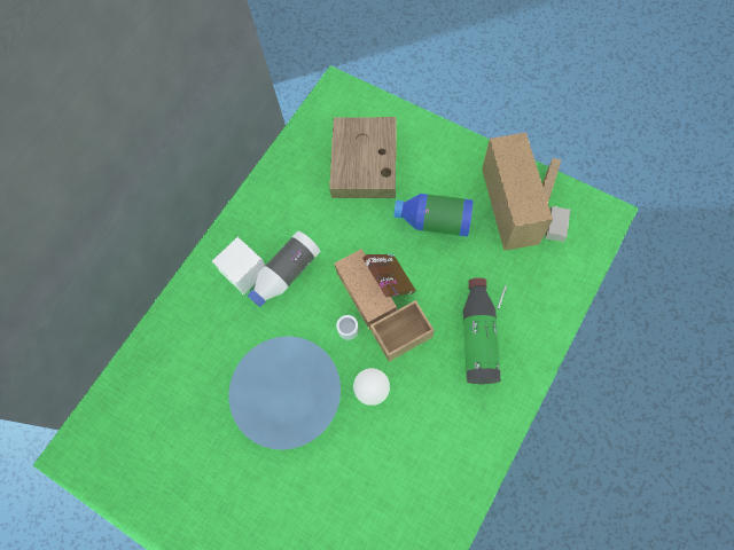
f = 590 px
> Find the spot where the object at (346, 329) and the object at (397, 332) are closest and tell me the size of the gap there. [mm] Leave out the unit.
21
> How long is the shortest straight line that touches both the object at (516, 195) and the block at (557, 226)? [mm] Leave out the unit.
12
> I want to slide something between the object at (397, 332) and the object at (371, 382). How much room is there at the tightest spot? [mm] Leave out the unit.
24
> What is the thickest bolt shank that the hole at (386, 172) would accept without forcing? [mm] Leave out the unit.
19
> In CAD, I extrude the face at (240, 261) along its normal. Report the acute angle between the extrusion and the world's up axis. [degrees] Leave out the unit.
0
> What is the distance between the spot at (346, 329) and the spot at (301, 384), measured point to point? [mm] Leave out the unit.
117
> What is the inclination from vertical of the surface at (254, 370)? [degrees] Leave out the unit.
71
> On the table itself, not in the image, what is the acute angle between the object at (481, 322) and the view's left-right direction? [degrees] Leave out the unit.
90
